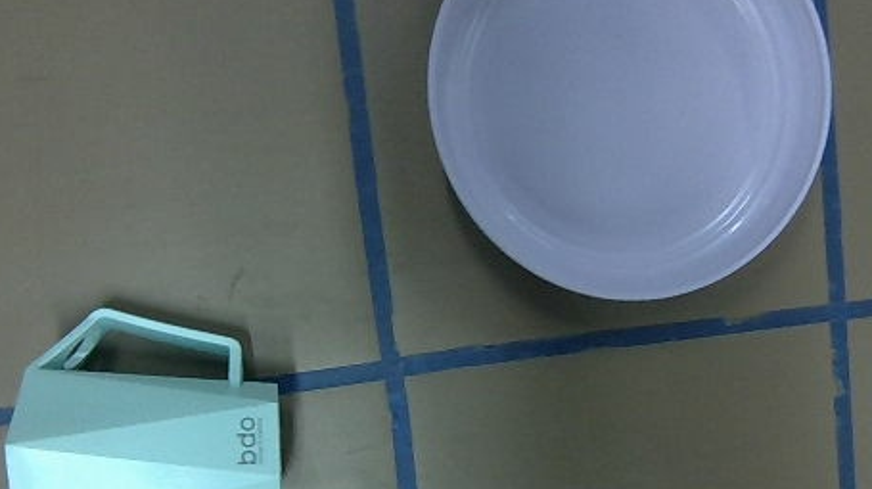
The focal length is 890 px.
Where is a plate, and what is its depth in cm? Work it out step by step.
Pixel: (629, 75)
Opposite edges: (428, 87), (830, 87)
Size in the image = 830 - 428 = 402 px
Real size ≈ 19.9 cm
Depth = focal length * real size / size in the image = 890 * 19.9 / 402 = 44.1 cm
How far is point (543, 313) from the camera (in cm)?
45.9
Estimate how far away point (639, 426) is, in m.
0.473
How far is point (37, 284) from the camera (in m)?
0.422
